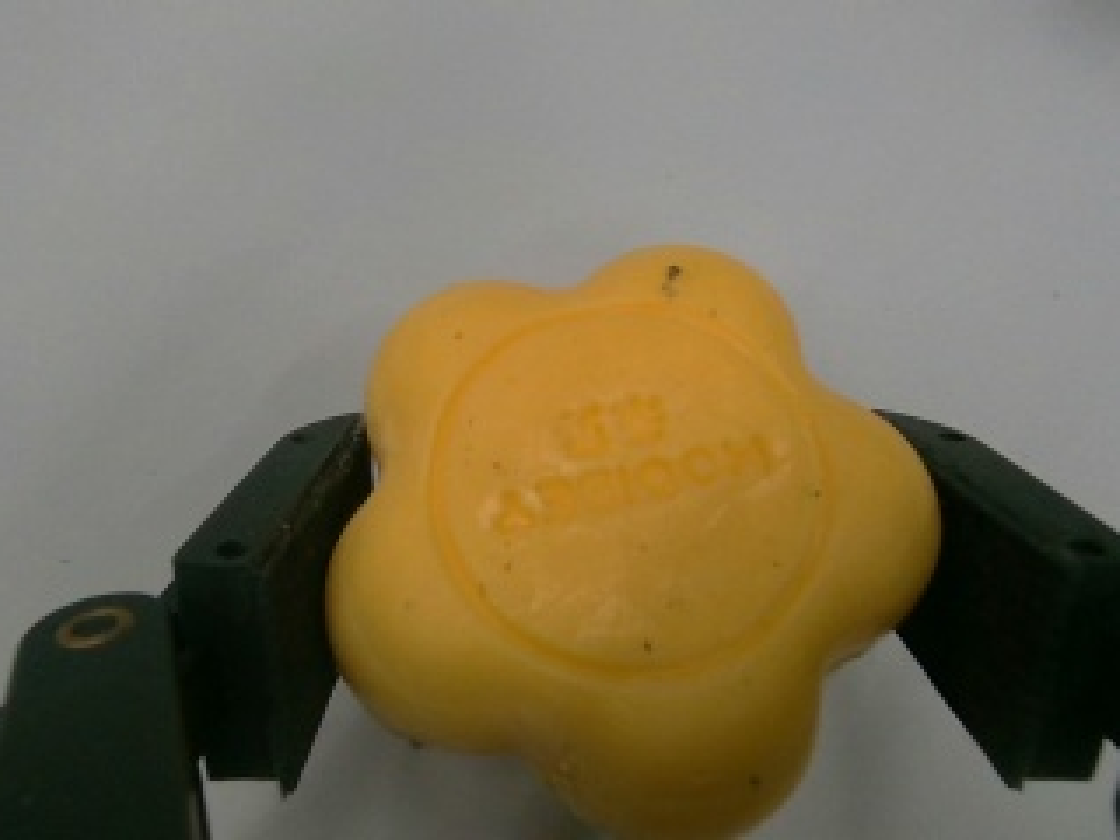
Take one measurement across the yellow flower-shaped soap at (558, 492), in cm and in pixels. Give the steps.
Real size ≈ 5.6 cm
Opposite edges: (368, 403), (872, 638)
Apparent size = √((872 − 368)² + (638 − 403)²) = 556 px
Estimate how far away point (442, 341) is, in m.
0.080
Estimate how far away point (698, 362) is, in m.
0.074
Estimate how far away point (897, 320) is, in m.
0.134
